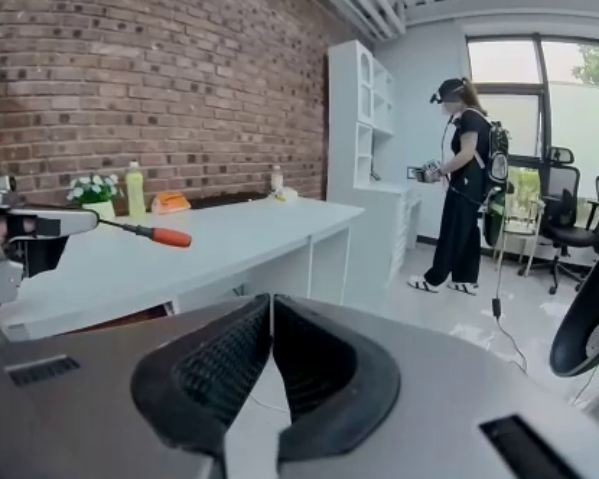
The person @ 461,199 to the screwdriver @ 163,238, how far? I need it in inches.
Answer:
64 inches
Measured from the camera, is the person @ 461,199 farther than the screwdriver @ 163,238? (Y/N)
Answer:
Y
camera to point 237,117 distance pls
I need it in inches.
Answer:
41 inches
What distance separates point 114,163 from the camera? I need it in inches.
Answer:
26 inches
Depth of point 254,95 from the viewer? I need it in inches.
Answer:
42 inches
